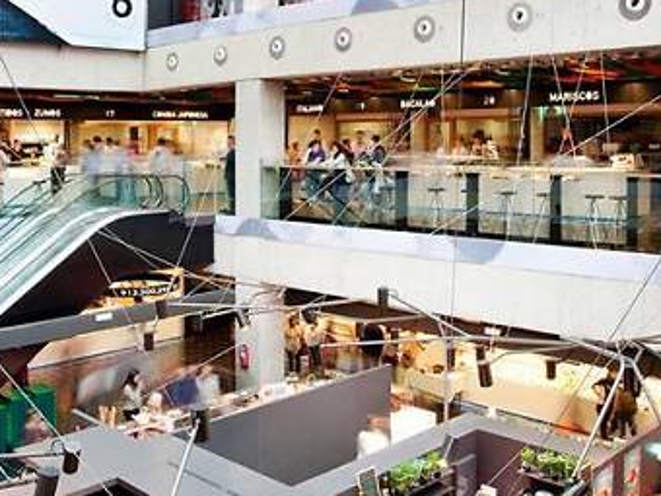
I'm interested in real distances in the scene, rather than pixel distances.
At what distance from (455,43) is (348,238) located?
12.5 ft

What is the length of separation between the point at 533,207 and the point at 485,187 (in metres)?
0.88

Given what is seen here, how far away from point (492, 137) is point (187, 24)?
746 cm

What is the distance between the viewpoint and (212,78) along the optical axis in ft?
57.1

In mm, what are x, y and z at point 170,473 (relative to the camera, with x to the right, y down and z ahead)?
(-1547, 2150, 8234)

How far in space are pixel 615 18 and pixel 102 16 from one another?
1220 cm

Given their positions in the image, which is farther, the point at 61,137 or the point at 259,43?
the point at 61,137

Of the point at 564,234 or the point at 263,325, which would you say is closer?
the point at 564,234

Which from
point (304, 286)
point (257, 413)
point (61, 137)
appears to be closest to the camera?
point (257, 413)

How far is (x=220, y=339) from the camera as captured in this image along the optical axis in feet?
73.6

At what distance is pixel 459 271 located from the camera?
1243cm

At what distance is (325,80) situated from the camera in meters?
18.6

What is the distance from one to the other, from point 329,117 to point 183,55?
5643mm

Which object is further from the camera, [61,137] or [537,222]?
[61,137]

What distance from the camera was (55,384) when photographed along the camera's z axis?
61.5 ft

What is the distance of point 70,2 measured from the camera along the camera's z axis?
17.9 m

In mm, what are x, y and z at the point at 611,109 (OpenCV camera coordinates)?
(5179, -2558, 14665)

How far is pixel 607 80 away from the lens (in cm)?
1486

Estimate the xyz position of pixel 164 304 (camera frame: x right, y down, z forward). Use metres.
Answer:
(-1.36, 0.44, 6.84)

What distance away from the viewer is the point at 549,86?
49.9ft

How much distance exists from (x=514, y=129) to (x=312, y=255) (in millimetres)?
5989

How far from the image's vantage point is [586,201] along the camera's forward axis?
36.0 feet

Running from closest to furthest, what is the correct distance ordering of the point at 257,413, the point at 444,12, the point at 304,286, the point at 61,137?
the point at 257,413, the point at 444,12, the point at 304,286, the point at 61,137
